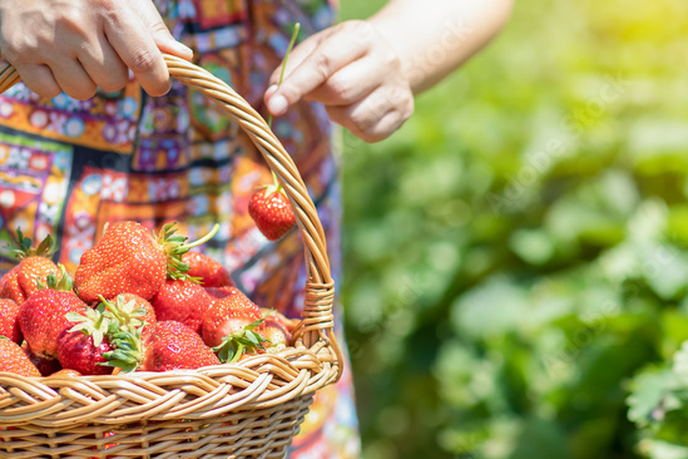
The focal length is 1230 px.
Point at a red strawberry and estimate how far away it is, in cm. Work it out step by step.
Pixel: (133, 261)
Endpoints: (75, 280), (214, 232)
Apparent span = sqrt((214 - 75)^2 + (280 - 232)^2) = 147 px
Physical span: about 8.9 cm
Depth = focal length * physical span / apparent span = 1230 * 8.9 / 147 = 74.5 cm
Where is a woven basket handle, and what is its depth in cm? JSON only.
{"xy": [182, 73], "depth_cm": 69.8}
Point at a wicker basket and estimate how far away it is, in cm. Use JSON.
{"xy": [118, 410], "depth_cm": 64.1}
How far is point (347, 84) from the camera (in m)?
0.76
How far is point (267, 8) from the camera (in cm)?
89.5
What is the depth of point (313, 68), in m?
0.75
